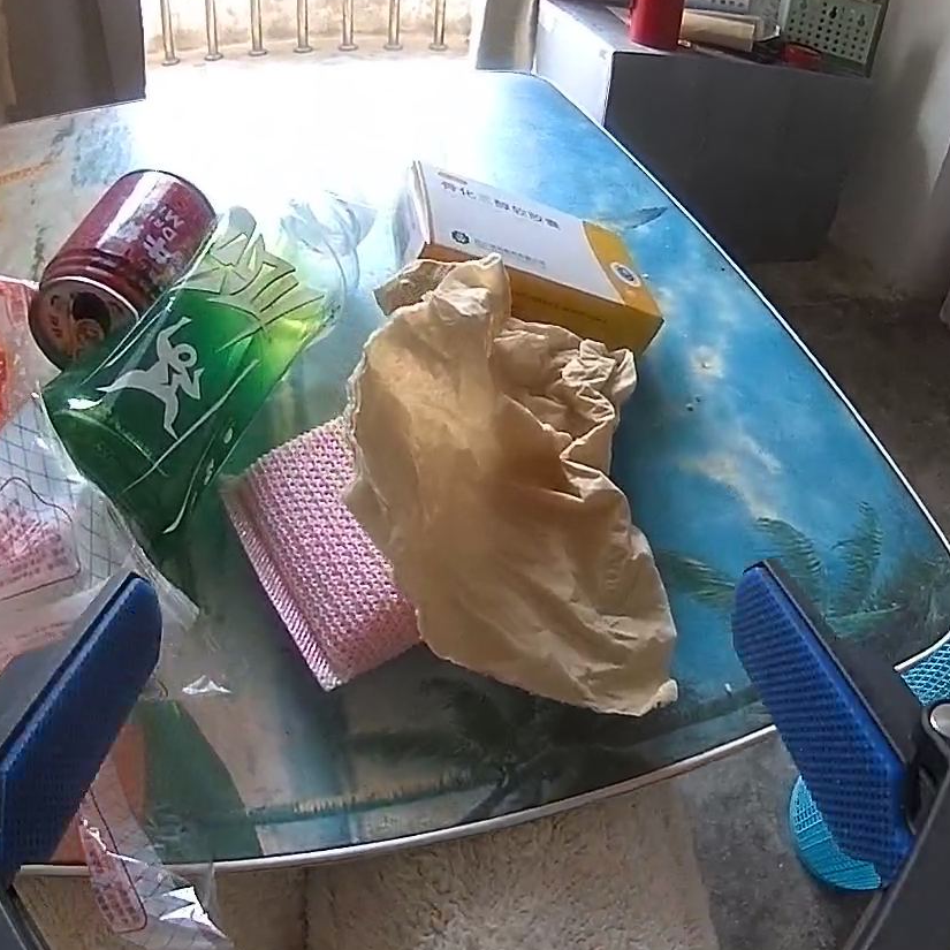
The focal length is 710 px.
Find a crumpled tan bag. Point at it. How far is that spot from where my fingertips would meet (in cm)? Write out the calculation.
Where the fingertips would meet: at (446, 578), depth ≈ 12.9 cm
Crumpled tan bag: at (519, 495), depth ≈ 20.8 cm
Ahead = object depth - fingertip depth = 20.8 - 12.9 = 7.9 cm
Right of the fingertips ≈ 2.2 cm
Down from the fingertips ≈ -0.3 cm
Total distance = √(ahead² + right² + down²) = √(7.9² + 2.2² + (-0.3)²) = 8.2 cm
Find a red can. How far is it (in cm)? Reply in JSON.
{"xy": [122, 276], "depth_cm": 26.1}
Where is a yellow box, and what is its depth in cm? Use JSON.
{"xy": [531, 248], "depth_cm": 29.0}
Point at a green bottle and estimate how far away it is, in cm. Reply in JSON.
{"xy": [197, 392], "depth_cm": 22.0}
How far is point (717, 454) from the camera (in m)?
0.285
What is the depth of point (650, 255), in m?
0.393
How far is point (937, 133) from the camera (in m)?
1.027
